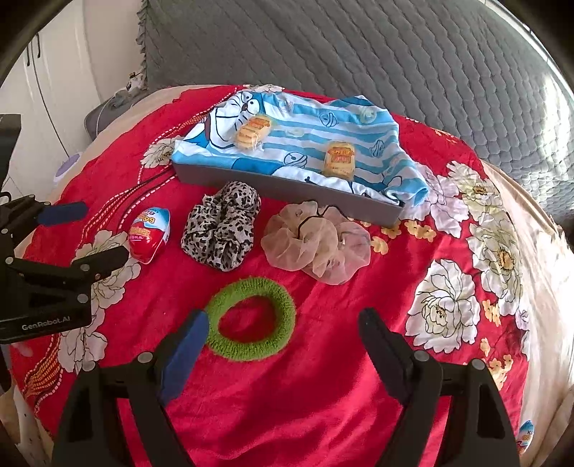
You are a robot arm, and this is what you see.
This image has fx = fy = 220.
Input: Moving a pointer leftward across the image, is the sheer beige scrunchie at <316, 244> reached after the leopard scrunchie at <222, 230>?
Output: No.
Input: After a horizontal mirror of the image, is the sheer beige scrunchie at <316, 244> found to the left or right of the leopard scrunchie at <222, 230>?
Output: Left.
